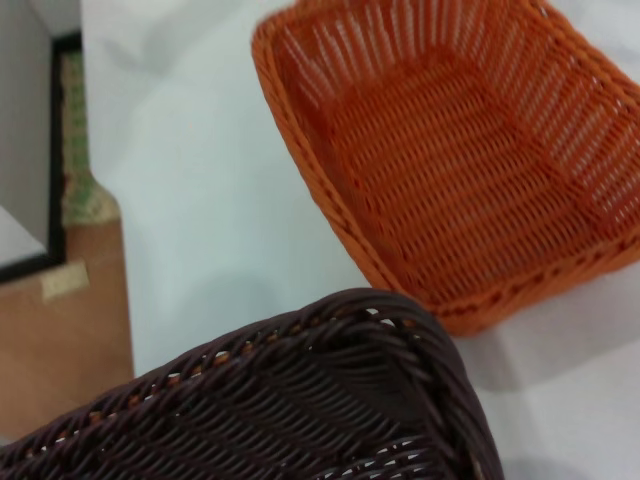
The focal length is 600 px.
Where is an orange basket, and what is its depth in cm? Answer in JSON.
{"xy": [461, 134], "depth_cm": 47.8}
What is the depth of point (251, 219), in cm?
46.5
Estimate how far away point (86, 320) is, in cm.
126.6
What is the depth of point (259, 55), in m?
0.43
